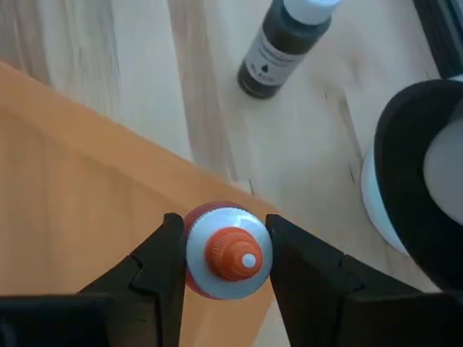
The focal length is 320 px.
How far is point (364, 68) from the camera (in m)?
0.265
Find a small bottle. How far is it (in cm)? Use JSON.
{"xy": [296, 25], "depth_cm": 17.4}
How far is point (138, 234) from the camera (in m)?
0.207
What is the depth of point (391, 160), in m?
0.174
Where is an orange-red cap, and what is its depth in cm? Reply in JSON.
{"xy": [231, 249], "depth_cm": 8.5}
